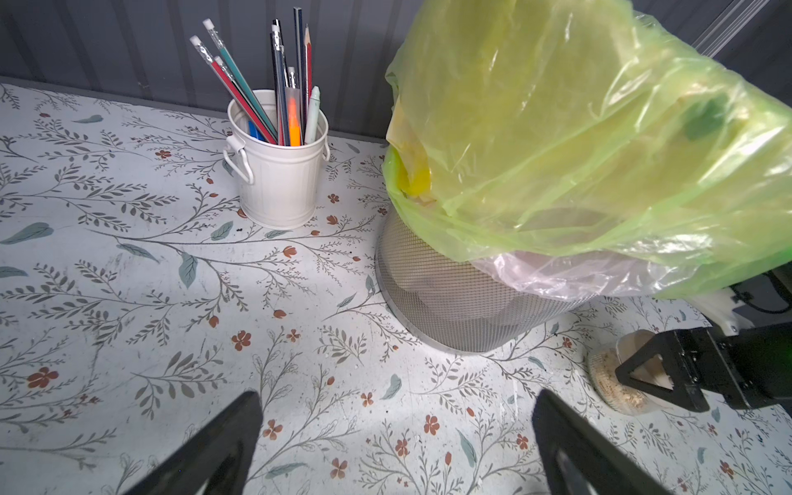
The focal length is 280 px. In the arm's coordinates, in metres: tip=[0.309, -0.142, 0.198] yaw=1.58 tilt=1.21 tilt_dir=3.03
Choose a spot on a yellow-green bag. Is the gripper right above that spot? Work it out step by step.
Yellow-green bag: at (576, 138)
Going straight down, the gripper lands at: (325, 464)
Error right in the picture ≈ 0.053 m
Error up in the picture ≈ 0.079 m
Picture right, in the arm's axes = (cos(yaw), sin(yaw)) = (cos(1.58), sin(1.58)) = (-0.009, 1.000)
Picture up, in the arm's axes = (-sin(yaw), cos(yaw)) = (-1.000, -0.009)
Move = error right * picture right + error up * picture up = 0.053 * (-0.009, 1.000) + 0.079 * (-1.000, -0.009) = (-0.079, 0.052) m
Goal = tip + move = (0.309, -0.142) + (-0.079, 0.052) = (0.230, -0.090) m
Length of the move = sqrt((-0.079)^2 + 0.052^2) = 0.095 m
Lined up (within 0.02 m)? 0.095 >= 0.02, so no
